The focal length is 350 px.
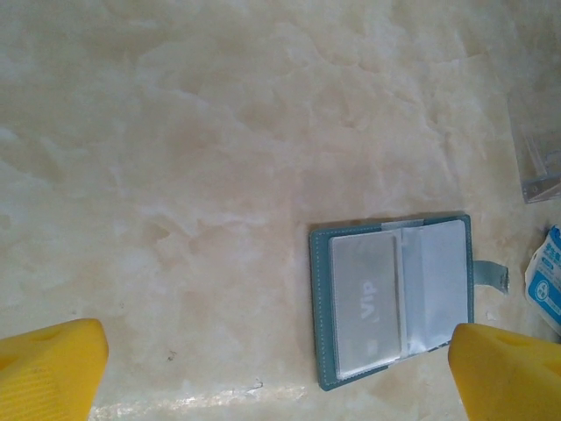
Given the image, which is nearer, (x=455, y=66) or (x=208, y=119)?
(x=208, y=119)

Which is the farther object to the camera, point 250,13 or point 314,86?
point 314,86

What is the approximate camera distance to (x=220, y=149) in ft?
0.643

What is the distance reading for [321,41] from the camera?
0.227 m

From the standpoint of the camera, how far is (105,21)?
16.9 centimetres

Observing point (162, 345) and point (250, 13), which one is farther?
point (250, 13)

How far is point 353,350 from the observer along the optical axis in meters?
0.228

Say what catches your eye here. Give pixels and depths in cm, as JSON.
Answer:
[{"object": "Vip card", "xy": [367, 303], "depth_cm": 23.4}]

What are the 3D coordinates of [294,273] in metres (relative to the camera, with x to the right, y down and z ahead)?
(0.012, 0.038, 0.217)

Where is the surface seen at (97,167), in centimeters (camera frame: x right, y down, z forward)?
(-8.7, -2.2, 16.8)

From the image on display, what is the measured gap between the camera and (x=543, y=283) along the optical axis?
343mm

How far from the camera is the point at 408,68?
0.865ft

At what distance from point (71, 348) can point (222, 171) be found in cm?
13.1

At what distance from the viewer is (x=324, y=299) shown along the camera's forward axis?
220 mm

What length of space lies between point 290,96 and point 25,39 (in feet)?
0.452

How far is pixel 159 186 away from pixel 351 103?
14.2cm

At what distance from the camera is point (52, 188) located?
0.159m

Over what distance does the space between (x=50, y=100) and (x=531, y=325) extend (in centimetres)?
43.6
